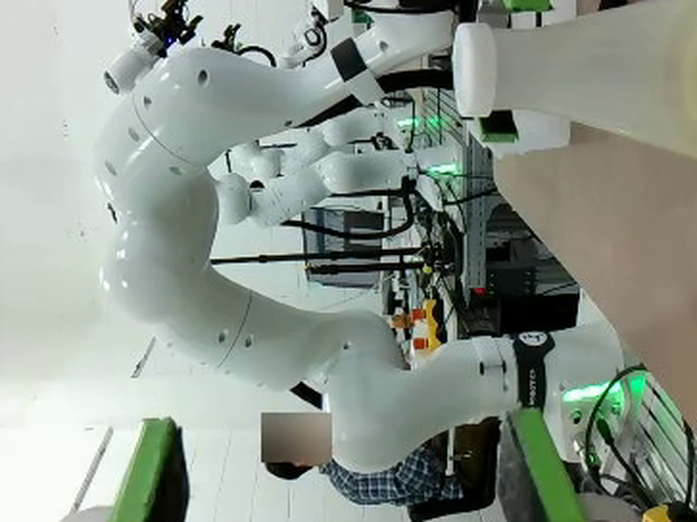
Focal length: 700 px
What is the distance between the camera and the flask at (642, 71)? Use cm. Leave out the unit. 37
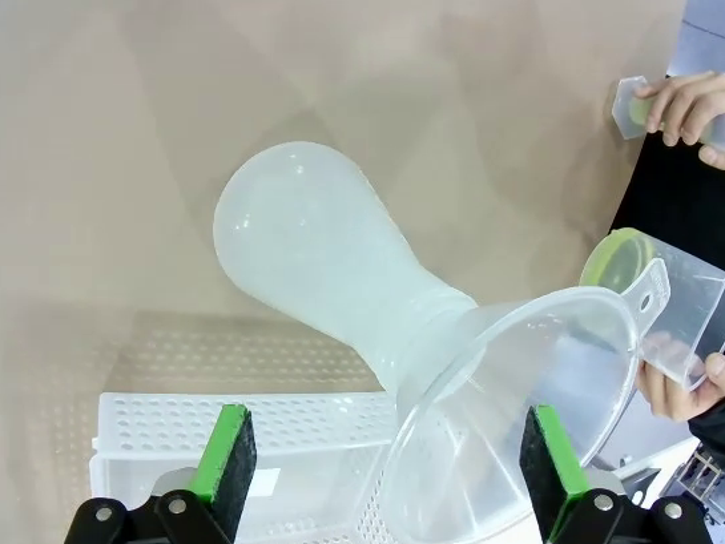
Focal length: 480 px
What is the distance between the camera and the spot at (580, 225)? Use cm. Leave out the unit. 45
